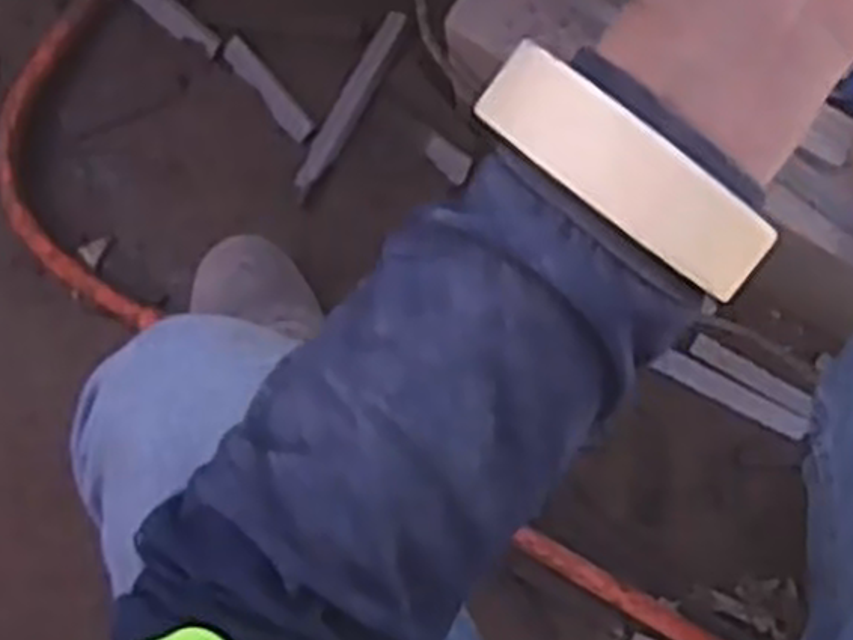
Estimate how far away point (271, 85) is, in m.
0.98
